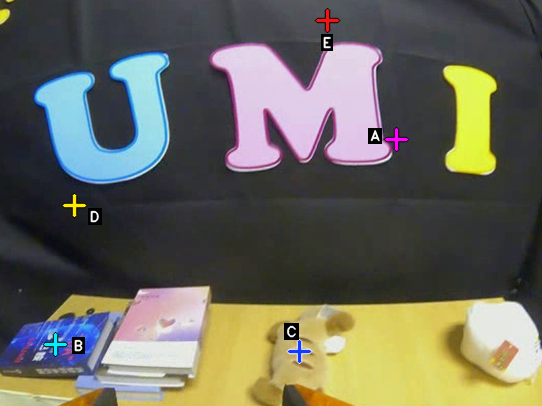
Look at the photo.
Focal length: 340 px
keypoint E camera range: 64.4 cm
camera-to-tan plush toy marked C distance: 51.3 cm
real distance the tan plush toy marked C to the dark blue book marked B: 50.0 cm
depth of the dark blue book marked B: 53.3 cm
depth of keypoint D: 78.7 cm
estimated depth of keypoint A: 71.8 cm
